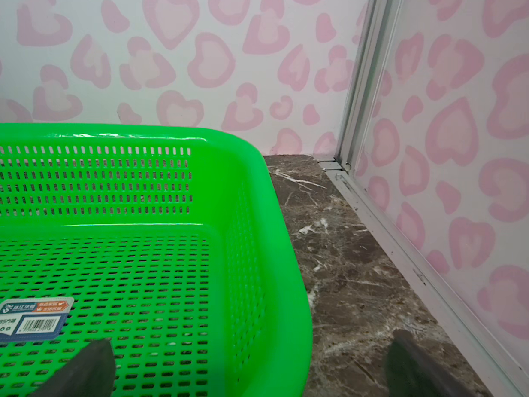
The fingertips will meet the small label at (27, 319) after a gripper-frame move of 17 centimetres left, 9 centimetres down and 9 centimetres forward.
